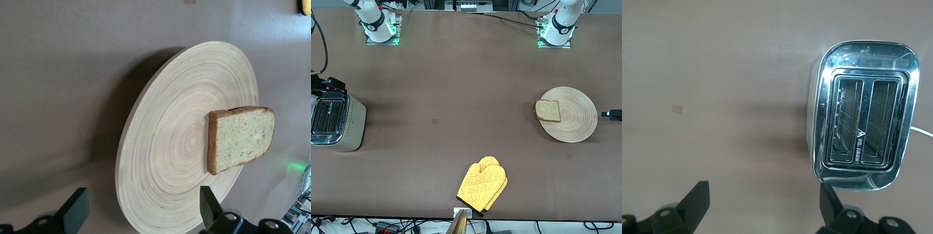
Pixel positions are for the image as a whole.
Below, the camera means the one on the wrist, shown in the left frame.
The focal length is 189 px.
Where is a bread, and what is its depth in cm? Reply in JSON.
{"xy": [240, 138], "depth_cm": 33.2}
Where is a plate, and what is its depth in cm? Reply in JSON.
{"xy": [170, 146], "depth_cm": 27.5}
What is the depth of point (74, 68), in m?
0.18
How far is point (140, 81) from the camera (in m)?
0.23
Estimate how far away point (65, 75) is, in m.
0.18
